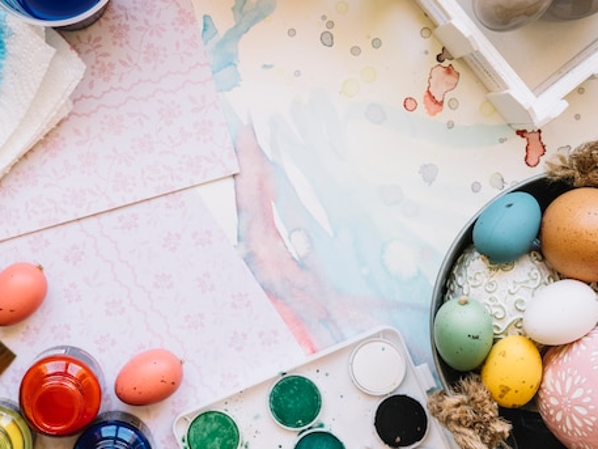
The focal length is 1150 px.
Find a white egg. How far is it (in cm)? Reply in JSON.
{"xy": [562, 313], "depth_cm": 54.1}
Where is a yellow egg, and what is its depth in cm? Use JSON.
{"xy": [513, 371], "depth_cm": 55.0}
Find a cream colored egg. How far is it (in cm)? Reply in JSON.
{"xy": [500, 286], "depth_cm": 56.8}
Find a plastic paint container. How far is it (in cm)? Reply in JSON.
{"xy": [62, 392], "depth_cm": 59.4}
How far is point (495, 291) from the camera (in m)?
0.57
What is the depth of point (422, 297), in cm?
64.0
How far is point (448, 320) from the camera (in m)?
0.56
